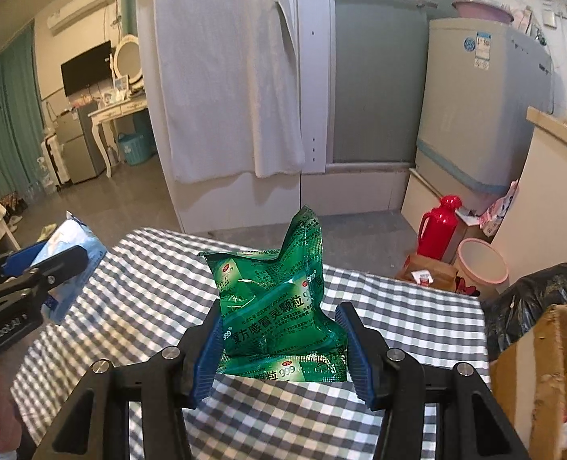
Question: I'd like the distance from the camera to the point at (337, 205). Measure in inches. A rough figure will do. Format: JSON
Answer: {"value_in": 50}

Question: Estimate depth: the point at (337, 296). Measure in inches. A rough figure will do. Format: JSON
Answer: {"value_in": 11}

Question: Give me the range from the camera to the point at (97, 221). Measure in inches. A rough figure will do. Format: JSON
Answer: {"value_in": 57}

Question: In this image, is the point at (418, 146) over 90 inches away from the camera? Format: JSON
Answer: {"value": false}

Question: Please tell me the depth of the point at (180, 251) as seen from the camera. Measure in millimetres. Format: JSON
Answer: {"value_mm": 357}

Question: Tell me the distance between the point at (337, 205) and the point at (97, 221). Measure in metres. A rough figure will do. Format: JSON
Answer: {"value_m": 1.64}

